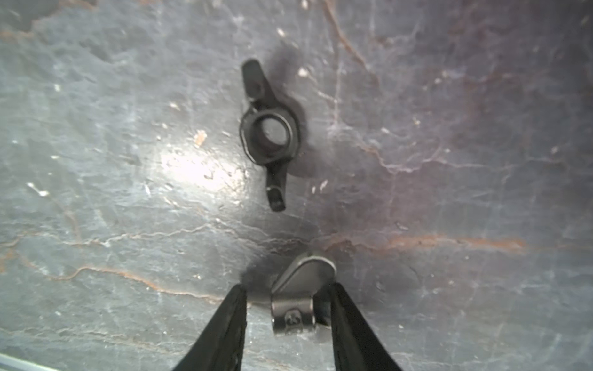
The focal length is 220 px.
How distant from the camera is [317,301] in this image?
98 millimetres

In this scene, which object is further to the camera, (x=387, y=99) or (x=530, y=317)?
(x=530, y=317)

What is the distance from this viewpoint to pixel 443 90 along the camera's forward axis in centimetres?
7.0

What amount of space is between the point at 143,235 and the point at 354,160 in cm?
9.3

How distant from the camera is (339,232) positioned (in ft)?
0.29

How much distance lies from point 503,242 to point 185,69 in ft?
0.44

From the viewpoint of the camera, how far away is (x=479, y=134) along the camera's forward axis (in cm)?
7.4

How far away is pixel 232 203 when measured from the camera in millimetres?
85

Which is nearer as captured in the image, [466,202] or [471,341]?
[466,202]

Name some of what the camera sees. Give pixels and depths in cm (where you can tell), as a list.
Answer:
- black wing nut (267,132): 7.5 cm
- grey wing nut (294,306)

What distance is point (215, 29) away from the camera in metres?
0.07

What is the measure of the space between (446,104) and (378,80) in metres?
0.02

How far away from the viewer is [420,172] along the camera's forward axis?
7.9 cm

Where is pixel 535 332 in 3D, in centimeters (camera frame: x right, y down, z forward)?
(10.9, 6.3, 10.4)

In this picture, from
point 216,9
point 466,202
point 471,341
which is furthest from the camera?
point 471,341

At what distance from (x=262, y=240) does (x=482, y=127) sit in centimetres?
8.8

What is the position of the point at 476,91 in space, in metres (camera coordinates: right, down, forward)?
(0.057, -0.028, 0.070)

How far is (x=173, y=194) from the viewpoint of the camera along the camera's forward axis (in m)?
0.08
